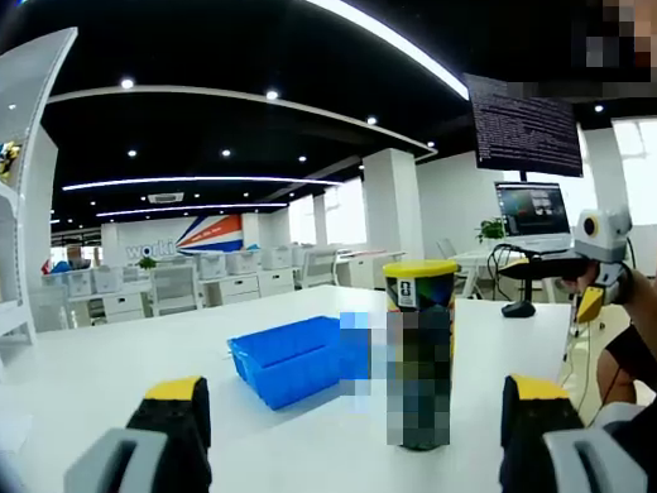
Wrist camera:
What is the distance between the camera and the tall cylindrical chip container @ (420,357) in feet?
0.7 feet
Report the depth value at the shallow blue plastic box @ (287,363). I need it in feet.
1.1 feet
What is the depth value of point (327,173) in feet?
20.1 feet
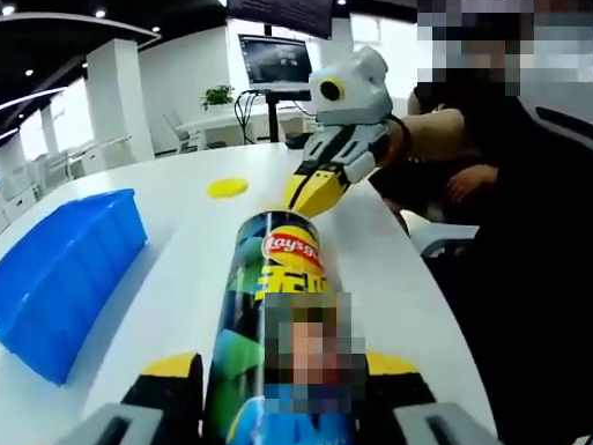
What is the distance between the camera and the monitor @ (274,60) in feet?
2.6 feet
Report the depth value at the yellow lid @ (228,185). I need it in feet.
1.4 feet
What is the depth value of the white table @ (179,293) in feet?
0.6 feet
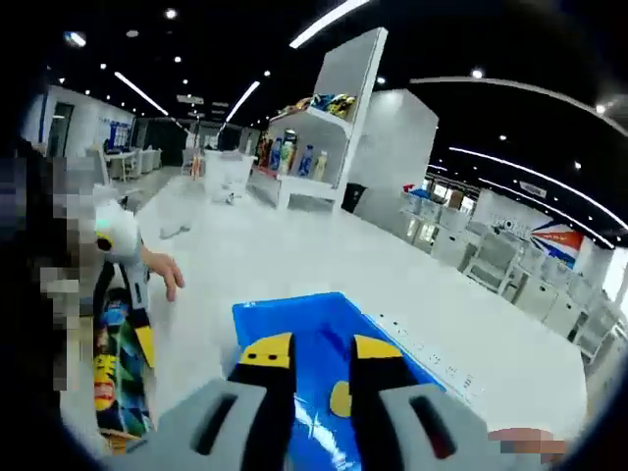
What is the distance between the camera and point (254,78) in feet?
11.2 feet
Report the depth value at the blue box @ (304,324). I need it in feet.
1.0 feet
What is the depth value of point (325,167) in feet?
4.0 feet
